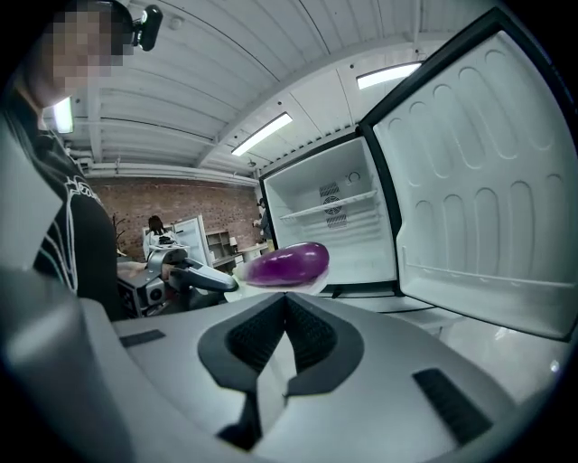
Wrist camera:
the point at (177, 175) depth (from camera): 216cm
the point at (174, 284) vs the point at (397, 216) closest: The point at (174, 284)
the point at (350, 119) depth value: 232cm
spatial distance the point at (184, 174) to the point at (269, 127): 193cm
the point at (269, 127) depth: 178cm
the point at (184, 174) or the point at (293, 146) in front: The point at (184, 174)
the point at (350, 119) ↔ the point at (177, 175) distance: 376cm
